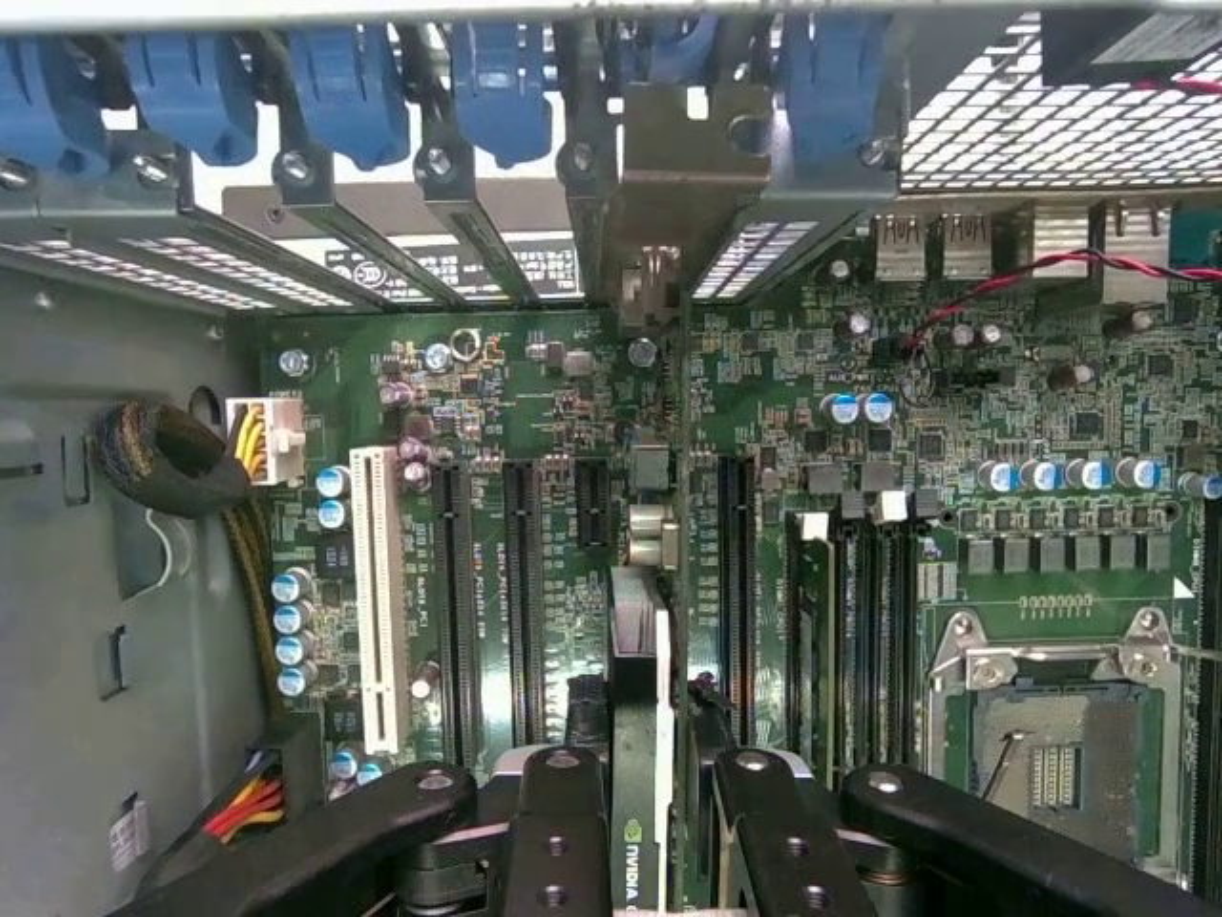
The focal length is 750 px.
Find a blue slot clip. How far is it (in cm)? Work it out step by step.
Location: (352, 85)
Edge pixels: (302, 107), (400, 83)
Span in pixels = √((400 − 302)² + (107 − 83)²) = 101 px
Real span ≈ 1.3 cm
Depth = focal length × real span / span in pixels = 750 × 1.3 / 101 = 9.7 cm
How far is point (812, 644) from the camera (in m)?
0.22
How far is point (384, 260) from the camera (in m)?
0.15
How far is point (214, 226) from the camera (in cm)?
11.9
